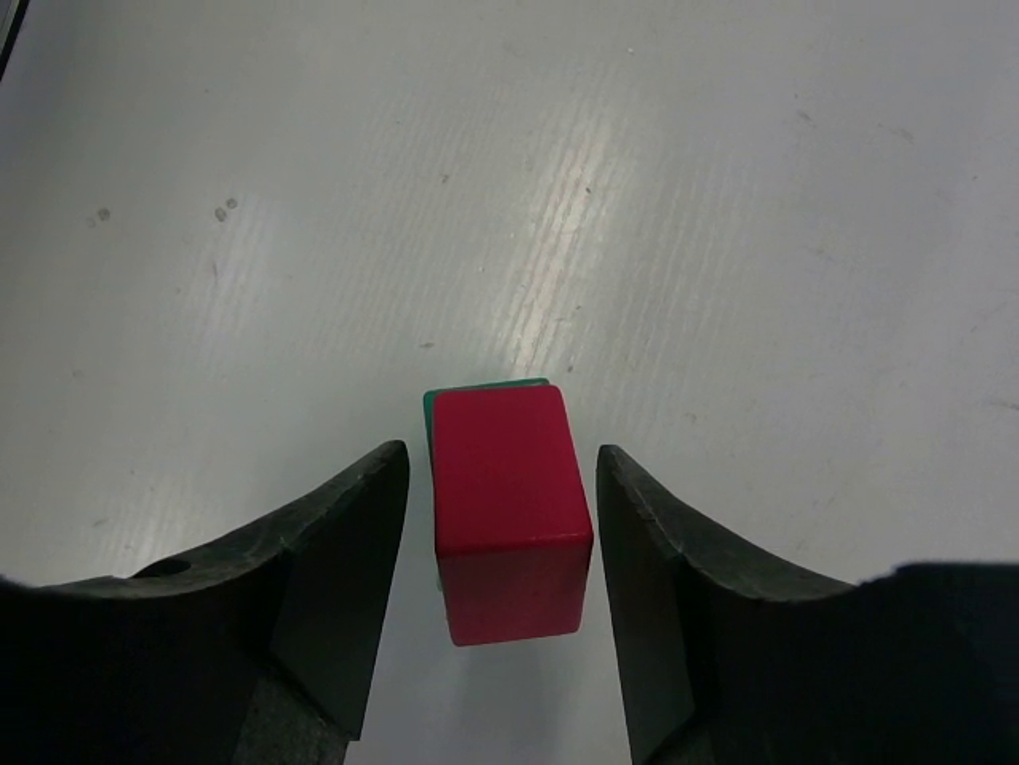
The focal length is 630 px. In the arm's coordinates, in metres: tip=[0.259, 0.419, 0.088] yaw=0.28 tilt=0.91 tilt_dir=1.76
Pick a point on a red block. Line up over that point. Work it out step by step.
Red block: at (515, 537)
Spot straight below the gripper: (499, 458)
Gap right in the picture ≈ 0.001 m
Gap up in the picture ≈ -0.013 m
Picture right, in the arm's axes = (cos(yaw), sin(yaw)) = (cos(0.28), sin(0.28)) = (0.961, 0.276)
Picture up, in the arm's axes = (-sin(yaw), cos(yaw)) = (-0.276, 0.961)
Move = gap right × picture right + gap up × picture up = 0.001 × (0.961, 0.276) + (-0.013) × (-0.276, 0.961) = (0.005, -0.012) m
Goal = tip + move = (0.259, 0.419) + (0.005, -0.012) = (0.264, 0.407) m
Length of the move = √(0.005² + (-0.012)²) = 0.013 m
Lined up before moving (within 0.02 m)? 0.013 < 0.02, so yes
